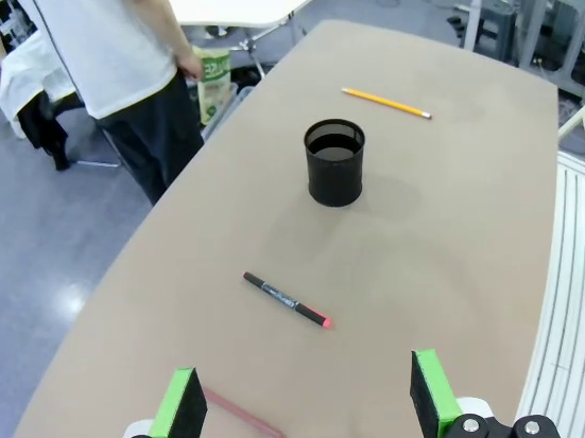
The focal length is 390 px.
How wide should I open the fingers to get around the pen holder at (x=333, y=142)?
3in
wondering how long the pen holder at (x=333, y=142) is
5in
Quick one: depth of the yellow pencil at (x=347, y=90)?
27in
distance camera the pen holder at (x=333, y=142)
21in
